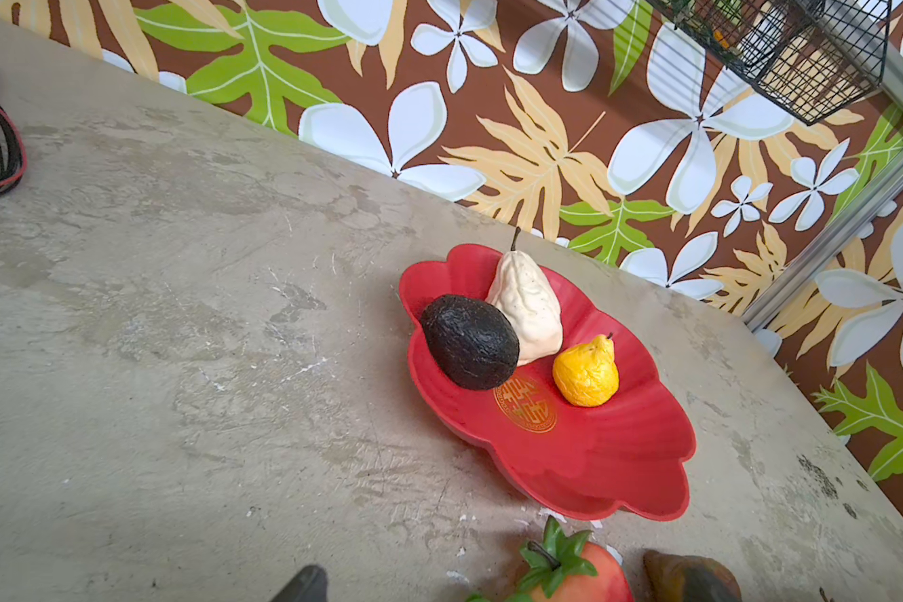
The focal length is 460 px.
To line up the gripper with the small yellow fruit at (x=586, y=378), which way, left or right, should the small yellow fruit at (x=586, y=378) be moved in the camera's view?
left
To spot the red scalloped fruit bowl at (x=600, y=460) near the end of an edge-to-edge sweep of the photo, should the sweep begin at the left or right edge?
left
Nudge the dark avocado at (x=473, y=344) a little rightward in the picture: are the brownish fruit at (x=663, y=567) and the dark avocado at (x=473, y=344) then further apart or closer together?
closer together
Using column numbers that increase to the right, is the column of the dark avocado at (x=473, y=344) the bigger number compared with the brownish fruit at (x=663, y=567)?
no
